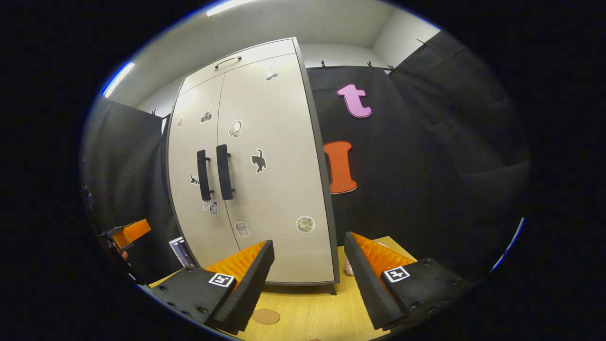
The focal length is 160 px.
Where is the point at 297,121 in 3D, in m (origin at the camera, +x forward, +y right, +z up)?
(0.332, -0.015, 0.140)

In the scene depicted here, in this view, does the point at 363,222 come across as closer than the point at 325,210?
No

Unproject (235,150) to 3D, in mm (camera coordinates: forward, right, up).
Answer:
(344, -171, 65)

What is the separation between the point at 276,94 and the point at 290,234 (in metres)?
0.398

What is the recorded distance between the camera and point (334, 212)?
2.754 ft

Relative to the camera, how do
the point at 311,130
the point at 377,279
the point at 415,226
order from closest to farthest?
the point at 377,279
the point at 311,130
the point at 415,226

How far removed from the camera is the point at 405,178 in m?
0.765

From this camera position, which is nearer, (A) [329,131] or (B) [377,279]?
(B) [377,279]

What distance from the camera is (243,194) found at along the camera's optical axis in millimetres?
346

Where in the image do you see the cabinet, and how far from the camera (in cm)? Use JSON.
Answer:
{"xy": [265, 189], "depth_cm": 34.1}

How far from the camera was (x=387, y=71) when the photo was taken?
31.64 inches

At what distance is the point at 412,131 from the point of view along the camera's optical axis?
74.4cm

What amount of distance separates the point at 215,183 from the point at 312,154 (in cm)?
26.4

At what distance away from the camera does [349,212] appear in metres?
0.828

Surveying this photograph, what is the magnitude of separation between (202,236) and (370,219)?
2.805 ft

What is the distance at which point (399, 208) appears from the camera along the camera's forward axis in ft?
2.539

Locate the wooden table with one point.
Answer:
(307,312)

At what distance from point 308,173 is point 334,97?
2.478ft

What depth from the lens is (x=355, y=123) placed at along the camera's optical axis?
80.9cm
